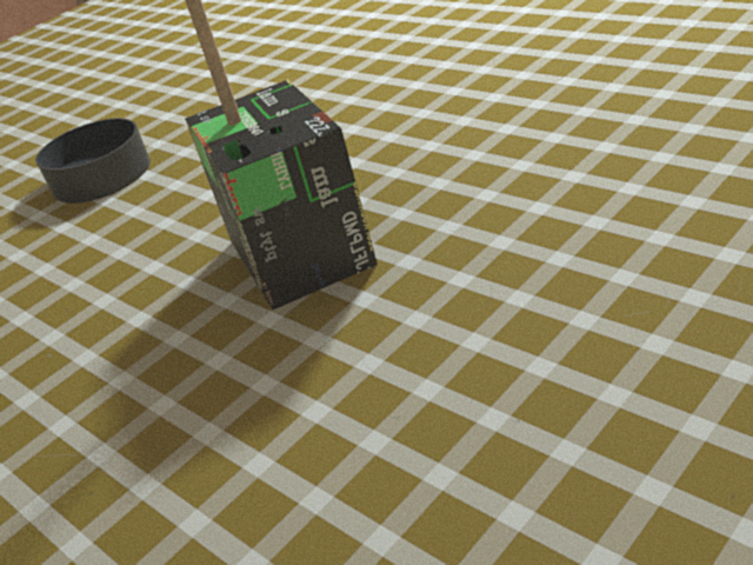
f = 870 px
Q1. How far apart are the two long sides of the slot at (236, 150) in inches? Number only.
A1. 0.4

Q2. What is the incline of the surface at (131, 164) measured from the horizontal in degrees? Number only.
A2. 89

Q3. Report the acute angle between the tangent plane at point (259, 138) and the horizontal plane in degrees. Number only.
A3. 0

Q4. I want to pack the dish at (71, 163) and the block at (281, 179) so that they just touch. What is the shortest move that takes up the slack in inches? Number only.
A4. 4.7

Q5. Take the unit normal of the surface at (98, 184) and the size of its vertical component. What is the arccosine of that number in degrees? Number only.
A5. 89

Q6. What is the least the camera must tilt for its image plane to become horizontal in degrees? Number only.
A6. 55

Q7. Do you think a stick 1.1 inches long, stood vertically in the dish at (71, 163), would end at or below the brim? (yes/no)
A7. No

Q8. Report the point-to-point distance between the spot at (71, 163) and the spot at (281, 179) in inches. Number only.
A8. 10.3

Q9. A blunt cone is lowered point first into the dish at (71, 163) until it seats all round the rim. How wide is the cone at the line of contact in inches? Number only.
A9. 2.5

